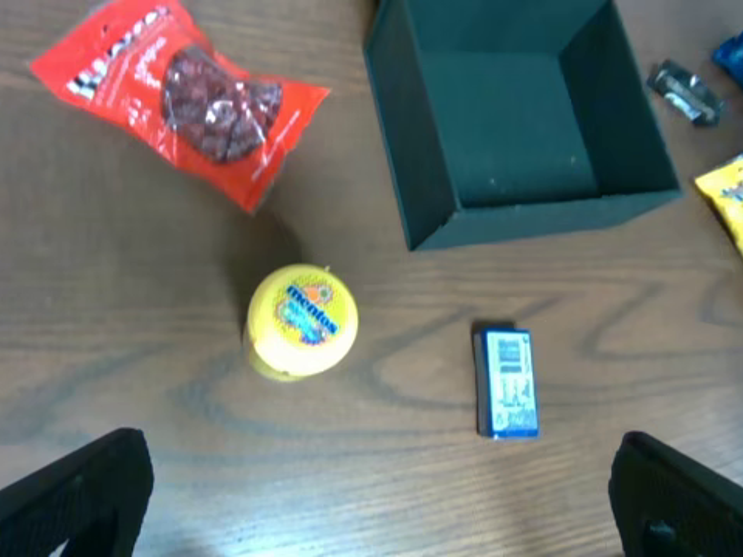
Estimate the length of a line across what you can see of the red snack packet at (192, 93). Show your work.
Real size: about 15.8 cm
Opposite edges: (79, 26), (288, 151)
Size in the image = sqrt((288 - 79)^2 + (151 - 26)^2) = 244 px
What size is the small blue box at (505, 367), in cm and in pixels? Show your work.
Real size: about 7.6 cm
Opposite edges: (503, 329), (509, 439)
Size in the image = sqrt((509 - 503)^2 + (439 - 329)^2) = 110 px
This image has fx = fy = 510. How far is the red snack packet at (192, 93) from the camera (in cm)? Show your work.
Depth = focal length * real size / size in the image = 510 * 15.8 / 244 = 33.0 cm
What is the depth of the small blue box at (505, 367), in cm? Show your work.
Depth = focal length * real size / size in the image = 510 * 7.6 / 110 = 35.2 cm
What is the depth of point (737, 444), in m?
0.43
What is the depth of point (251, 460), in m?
0.31
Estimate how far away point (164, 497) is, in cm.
29.5
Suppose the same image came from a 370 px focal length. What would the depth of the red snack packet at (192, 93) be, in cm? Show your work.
Depth = focal length * real size / size in the image = 370 * 15.8 / 244 = 24.0 cm
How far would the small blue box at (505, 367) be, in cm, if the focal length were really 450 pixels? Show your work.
Depth = focal length * real size / size in the image = 450 * 7.6 / 110 = 31.1 cm
